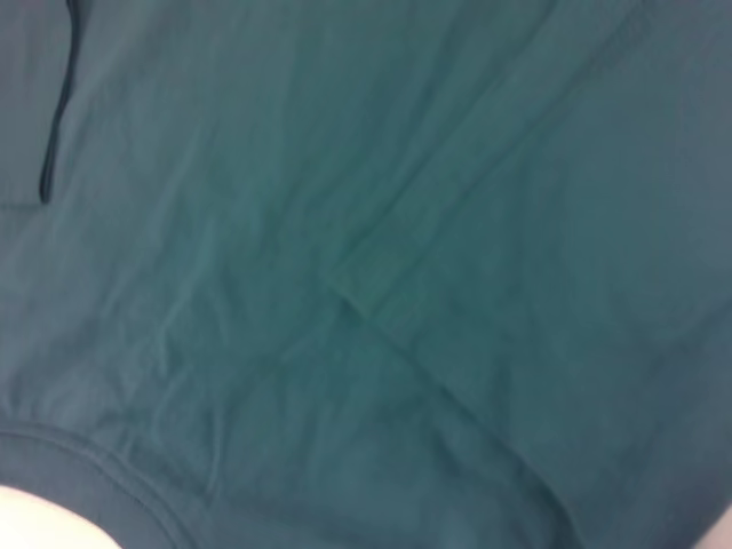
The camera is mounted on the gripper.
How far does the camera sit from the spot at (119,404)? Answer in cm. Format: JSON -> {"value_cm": 28.8}
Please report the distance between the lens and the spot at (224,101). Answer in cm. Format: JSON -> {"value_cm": 30.1}
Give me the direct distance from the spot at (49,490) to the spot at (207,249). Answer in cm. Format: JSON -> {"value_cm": 12.2}
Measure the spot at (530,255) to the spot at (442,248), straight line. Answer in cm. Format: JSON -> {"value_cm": 3.0}
